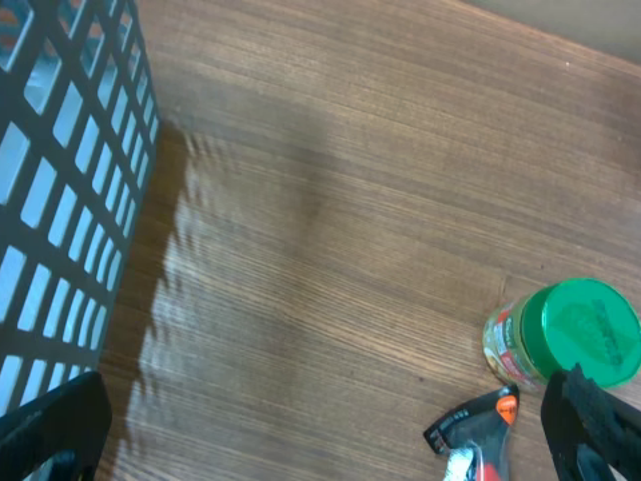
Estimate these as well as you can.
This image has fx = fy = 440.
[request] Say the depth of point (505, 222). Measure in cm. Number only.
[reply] 37.1
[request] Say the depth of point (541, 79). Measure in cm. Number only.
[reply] 43.0
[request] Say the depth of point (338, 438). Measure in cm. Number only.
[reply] 30.1
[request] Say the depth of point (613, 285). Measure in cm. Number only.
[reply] 35.9
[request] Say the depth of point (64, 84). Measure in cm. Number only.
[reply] 17.7
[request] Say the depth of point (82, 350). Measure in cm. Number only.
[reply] 24.6
